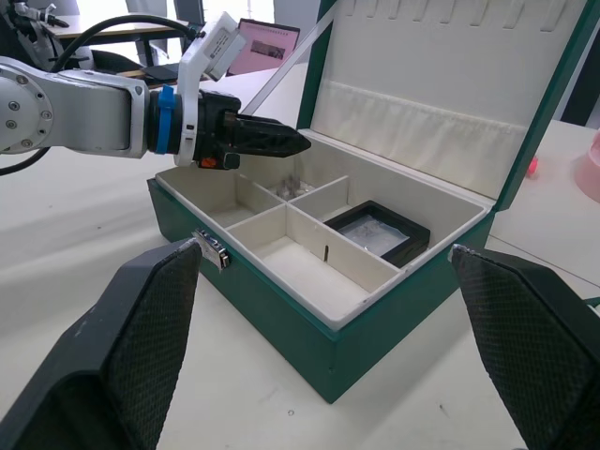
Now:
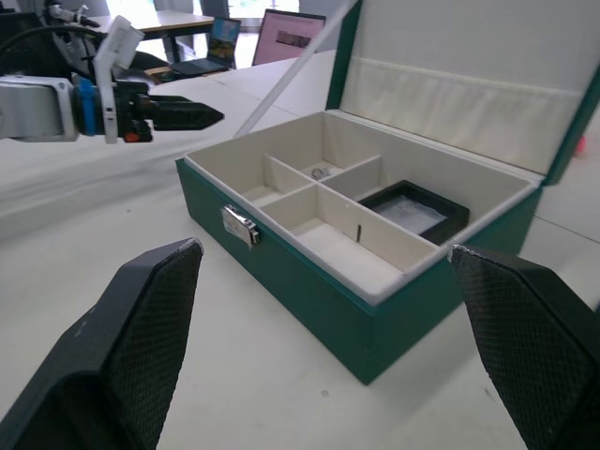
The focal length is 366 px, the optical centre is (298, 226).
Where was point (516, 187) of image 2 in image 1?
[471, 212]
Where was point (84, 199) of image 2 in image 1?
[52, 215]
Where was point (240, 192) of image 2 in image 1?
[210, 214]
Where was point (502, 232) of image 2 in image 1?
hidden
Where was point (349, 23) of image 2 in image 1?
[319, 48]
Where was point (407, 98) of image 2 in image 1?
[373, 122]
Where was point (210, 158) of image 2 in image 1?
[181, 179]
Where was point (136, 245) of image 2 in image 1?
[106, 264]
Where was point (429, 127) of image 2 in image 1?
[394, 151]
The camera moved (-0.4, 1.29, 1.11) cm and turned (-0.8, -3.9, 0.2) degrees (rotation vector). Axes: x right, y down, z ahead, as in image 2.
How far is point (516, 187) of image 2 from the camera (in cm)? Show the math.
Match in image 1: (471, 212)
Lens distortion: small
Corrected for the turn = (471, 212) rotated by (0.8, 3.9, -0.2) degrees = (503, 206)
Parallax in y = 206 − 187 = 19 px
Pixels from centre = 206 − 226 = -20 px
Depth = (focal length × move down − pixels from centre × move ahead) / parallax = (366 × 1.29 − (-20) × 1.11) / 19 = (472.14 − (-22.2)) / 19 = 494.34 / 19 = 26.0 cm
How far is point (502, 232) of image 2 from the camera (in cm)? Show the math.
Match in image 1: hidden, so can't triangulate
Estimated depth ≈ 23.0 cm
